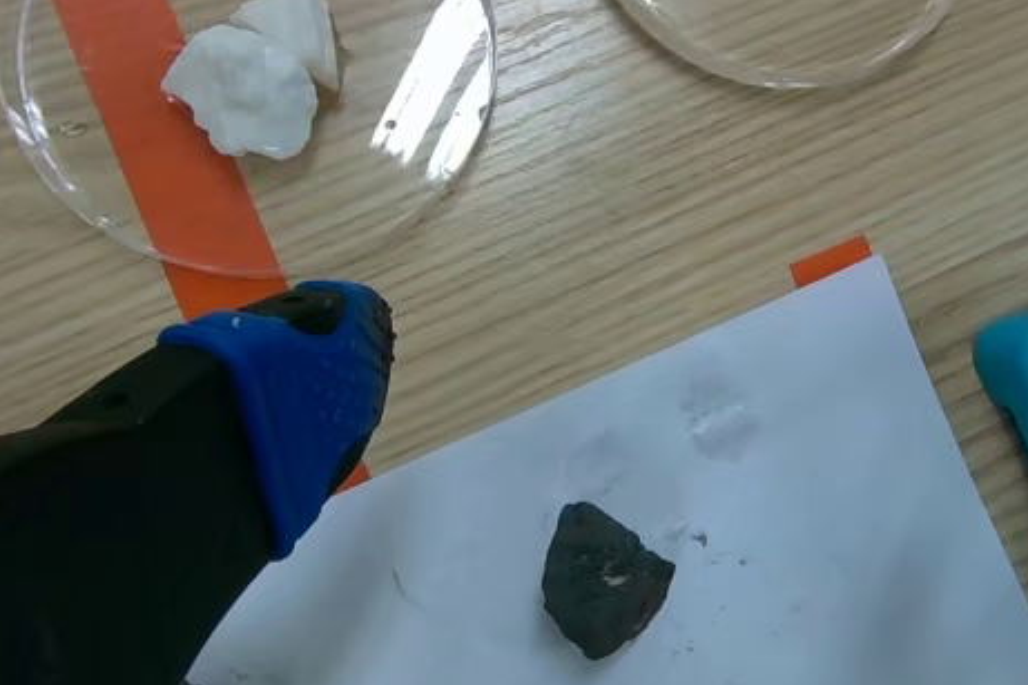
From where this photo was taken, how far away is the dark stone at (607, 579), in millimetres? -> About 163 millimetres.
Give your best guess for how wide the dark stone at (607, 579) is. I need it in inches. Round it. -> About 1 inch.
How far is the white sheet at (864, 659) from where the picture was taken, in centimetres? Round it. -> About 18 centimetres.
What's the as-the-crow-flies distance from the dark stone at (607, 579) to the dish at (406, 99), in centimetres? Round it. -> About 10 centimetres.
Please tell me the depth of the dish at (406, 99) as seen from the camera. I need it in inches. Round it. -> About 7 inches.
